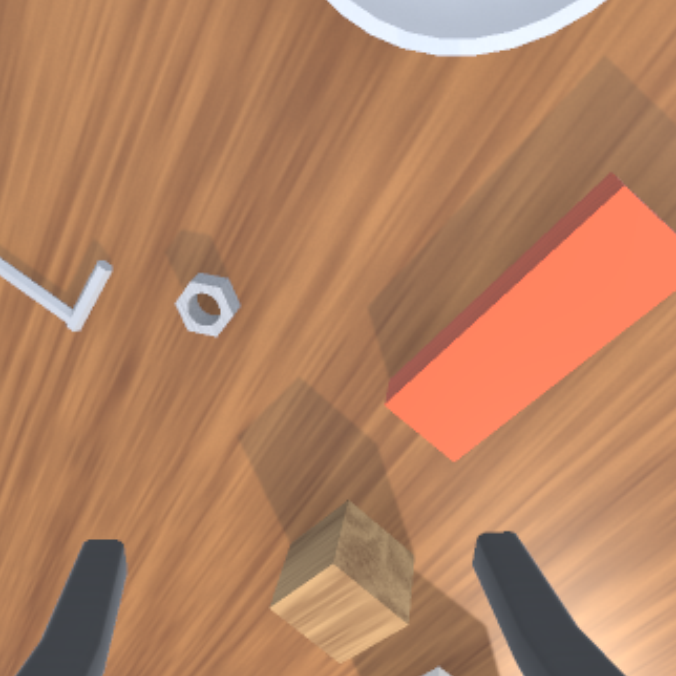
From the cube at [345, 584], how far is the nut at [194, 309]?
Roughly 0.098 m.

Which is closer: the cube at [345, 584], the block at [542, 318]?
The block is nearer.

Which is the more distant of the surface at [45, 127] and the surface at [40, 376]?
It would be the surface at [40, 376].

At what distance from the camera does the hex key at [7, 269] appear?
About 0.207 m from the camera.

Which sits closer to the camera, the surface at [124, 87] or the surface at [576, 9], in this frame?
The nearer one is the surface at [576, 9].

